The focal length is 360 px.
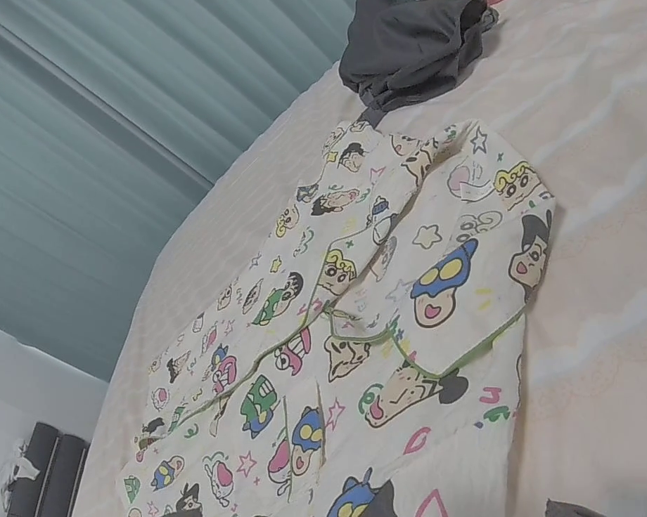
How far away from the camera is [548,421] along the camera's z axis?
138 mm

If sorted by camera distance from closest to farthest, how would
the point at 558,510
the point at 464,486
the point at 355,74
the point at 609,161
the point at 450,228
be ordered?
1. the point at 558,510
2. the point at 464,486
3. the point at 609,161
4. the point at 450,228
5. the point at 355,74

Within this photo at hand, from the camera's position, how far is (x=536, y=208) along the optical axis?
0.203 meters

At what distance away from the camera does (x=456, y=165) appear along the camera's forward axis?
12.47 inches

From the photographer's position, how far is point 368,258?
320 millimetres

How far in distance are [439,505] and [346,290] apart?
20.6 cm

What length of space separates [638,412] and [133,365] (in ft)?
3.177

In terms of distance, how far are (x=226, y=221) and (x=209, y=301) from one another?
1.046 feet

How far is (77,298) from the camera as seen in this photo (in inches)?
75.78

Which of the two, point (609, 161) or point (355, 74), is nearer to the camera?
point (609, 161)

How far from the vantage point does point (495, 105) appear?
336mm

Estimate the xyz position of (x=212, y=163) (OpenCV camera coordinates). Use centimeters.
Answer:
(-50.7, -44.3, 166.5)

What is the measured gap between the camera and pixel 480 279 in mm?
188

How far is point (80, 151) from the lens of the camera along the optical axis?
152.9 cm

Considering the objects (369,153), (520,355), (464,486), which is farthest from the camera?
(369,153)

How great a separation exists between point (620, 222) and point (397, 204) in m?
0.186

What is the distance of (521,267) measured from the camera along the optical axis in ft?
0.611

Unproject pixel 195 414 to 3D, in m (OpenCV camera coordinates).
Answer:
(-0.153, 0.176, 0.390)

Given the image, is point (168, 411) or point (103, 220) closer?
point (168, 411)

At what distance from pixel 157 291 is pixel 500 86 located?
3.474 feet

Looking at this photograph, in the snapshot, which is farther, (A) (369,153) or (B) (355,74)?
(B) (355,74)

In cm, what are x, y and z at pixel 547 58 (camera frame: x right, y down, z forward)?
(22.1, -21.7, 31.9)

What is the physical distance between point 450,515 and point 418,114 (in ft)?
1.458
